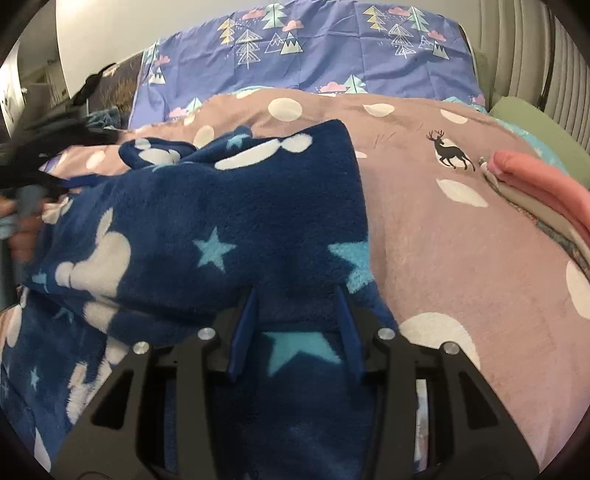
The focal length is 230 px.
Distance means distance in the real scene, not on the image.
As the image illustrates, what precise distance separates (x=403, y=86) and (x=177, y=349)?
883mm

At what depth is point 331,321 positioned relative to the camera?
103 millimetres

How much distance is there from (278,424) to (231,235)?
9.9 cm

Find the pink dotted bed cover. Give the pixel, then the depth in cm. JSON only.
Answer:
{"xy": [461, 259], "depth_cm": 12.1}

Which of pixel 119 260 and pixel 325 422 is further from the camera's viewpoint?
pixel 119 260

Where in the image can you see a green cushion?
(535, 126)

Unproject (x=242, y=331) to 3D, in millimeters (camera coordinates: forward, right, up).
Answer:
(83, -21, -38)

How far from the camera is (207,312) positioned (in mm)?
105

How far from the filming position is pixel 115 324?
0.312 ft

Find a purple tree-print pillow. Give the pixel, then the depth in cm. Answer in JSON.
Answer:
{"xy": [313, 55], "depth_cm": 62.3}

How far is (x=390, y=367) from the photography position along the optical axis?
0.058 meters

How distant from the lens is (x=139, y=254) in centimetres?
11.5

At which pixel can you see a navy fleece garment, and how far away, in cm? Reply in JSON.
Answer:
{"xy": [207, 222], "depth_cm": 12.7}

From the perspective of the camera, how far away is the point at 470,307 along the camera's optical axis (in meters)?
0.096

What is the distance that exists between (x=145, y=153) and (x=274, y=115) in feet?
0.857

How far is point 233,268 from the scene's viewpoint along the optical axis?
11.6 cm

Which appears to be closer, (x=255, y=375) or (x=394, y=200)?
(x=255, y=375)

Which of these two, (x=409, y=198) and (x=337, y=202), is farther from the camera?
(x=409, y=198)

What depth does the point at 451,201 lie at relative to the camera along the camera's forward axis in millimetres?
171

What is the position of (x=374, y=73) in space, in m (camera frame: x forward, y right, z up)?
(0.617, 0.278, 0.571)

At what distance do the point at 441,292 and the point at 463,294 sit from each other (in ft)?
0.052
